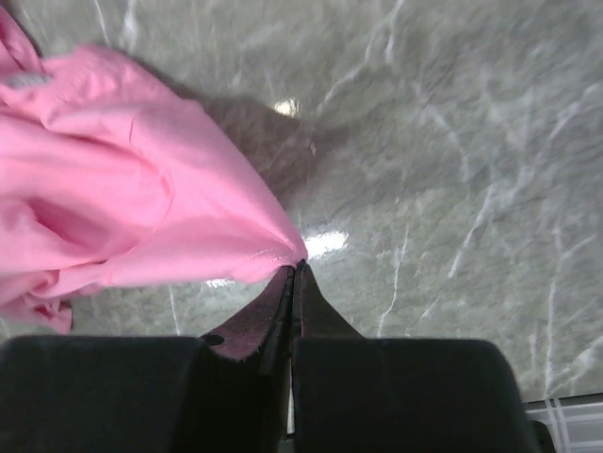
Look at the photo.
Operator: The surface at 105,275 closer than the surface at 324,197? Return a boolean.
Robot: False
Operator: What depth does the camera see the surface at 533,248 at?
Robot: 28.8 centimetres
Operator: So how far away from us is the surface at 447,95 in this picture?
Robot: 26.9 centimetres
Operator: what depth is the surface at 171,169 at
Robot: 32.4 centimetres
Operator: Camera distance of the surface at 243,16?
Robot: 28.5 centimetres
